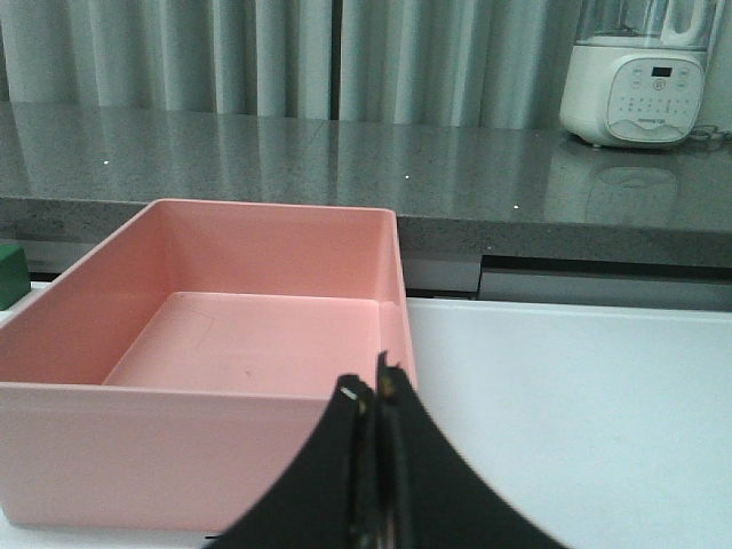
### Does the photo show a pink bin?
Yes

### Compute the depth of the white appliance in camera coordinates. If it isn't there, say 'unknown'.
88.2 centimeters

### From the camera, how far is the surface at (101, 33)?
108.3 centimeters

